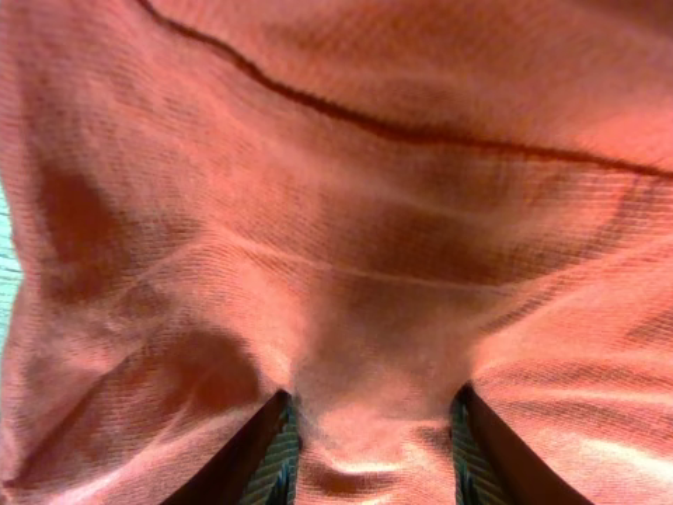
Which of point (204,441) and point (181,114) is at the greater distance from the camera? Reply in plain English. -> Between point (204,441) and point (181,114), the greater distance from the camera belongs to point (204,441).
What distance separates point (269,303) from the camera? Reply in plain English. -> Looking through the camera, point (269,303) is about 8.7 centimetres away.
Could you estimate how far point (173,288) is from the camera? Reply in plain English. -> In camera coordinates, point (173,288) has a depth of 8.7 centimetres.
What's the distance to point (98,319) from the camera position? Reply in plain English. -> The distance between the lens and point (98,319) is 8.7 centimetres.
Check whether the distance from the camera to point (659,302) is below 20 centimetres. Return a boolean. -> True
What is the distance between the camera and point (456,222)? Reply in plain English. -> From the lens, point (456,222) is about 7.6 centimetres away.
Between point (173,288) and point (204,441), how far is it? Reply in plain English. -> In the real scene, point (204,441) and point (173,288) are separated by 3.6 centimetres, point to point.
